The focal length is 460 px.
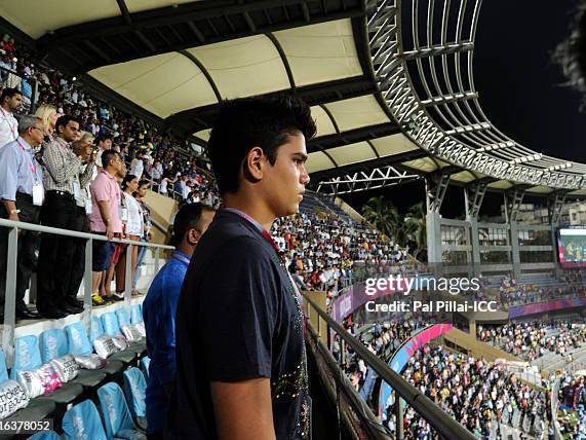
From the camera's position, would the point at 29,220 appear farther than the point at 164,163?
No

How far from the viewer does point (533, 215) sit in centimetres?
4709

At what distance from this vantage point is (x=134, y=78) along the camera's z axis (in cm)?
1378

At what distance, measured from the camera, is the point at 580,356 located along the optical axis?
30.6 metres

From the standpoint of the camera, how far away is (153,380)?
2015mm

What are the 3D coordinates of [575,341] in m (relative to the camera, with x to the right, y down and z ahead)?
(19.61, 8.45, 32.01)

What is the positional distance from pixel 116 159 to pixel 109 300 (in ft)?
4.95

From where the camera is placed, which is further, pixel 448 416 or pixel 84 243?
pixel 84 243

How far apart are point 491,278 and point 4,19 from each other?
29595mm

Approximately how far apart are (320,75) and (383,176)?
51.0 feet

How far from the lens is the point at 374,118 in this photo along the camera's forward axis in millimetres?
19209

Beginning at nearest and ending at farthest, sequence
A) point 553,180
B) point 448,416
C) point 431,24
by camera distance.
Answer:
point 448,416 → point 431,24 → point 553,180

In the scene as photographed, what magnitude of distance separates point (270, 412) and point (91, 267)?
419 centimetres

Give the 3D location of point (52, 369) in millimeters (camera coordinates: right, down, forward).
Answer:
(-1569, 976, 3036)

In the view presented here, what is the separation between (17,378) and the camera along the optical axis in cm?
271

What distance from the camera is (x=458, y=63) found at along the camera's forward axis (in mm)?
16065

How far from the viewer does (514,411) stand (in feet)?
69.9

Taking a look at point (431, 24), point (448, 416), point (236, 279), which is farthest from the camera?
point (431, 24)

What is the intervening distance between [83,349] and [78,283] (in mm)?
623

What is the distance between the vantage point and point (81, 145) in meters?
4.25

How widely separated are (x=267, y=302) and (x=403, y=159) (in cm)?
2537

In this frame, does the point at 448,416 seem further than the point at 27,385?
No

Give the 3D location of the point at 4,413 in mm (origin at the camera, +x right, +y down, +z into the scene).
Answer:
(-1461, 980, 2355)
